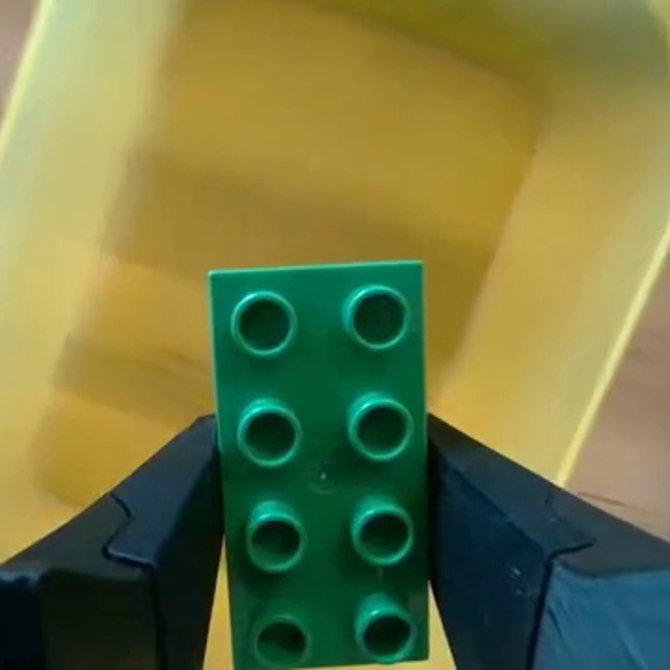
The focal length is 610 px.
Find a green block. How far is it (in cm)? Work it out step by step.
Pixel: (317, 326)
Endpoints: (221, 470), (424, 461)
Size in the image = √((424 - 221)² + (470 - 461)²) = 203 px
Physical size ≈ 3.0 cm
Distance from the camera = focal length × physical size / size in the image = 610 × 3.0 / 203 = 9.0 cm
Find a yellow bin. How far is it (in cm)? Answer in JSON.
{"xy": [475, 136], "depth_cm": 17.4}
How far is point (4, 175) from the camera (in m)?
0.180
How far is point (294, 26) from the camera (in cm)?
17.2
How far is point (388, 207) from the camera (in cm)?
17.7
